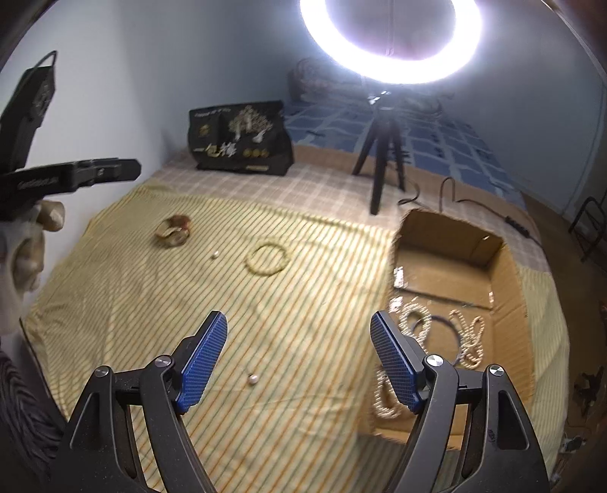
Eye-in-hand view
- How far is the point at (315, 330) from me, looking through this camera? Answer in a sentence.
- The camera is 23.7 cm from the point at (315, 330).
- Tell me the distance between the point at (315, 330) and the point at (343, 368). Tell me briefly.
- Looks like 5.1 cm.
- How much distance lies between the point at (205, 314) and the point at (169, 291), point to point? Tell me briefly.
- ~6.8 cm
